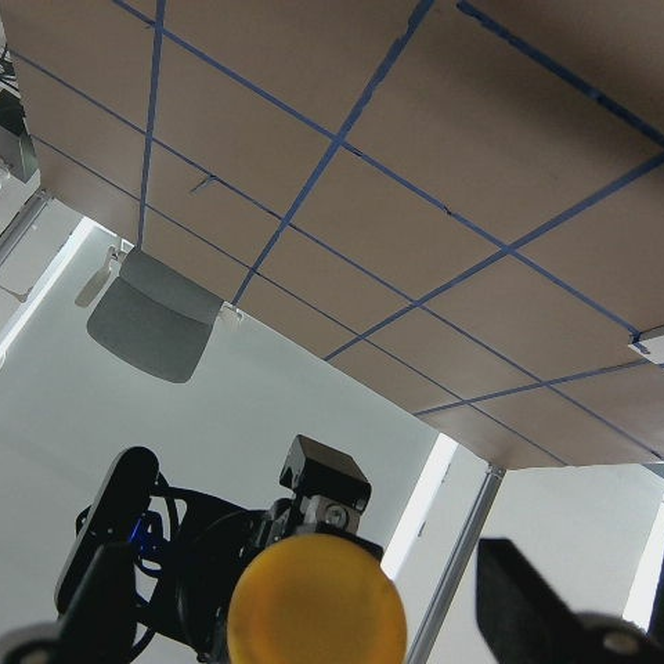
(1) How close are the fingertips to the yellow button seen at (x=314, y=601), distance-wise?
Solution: 12 mm.
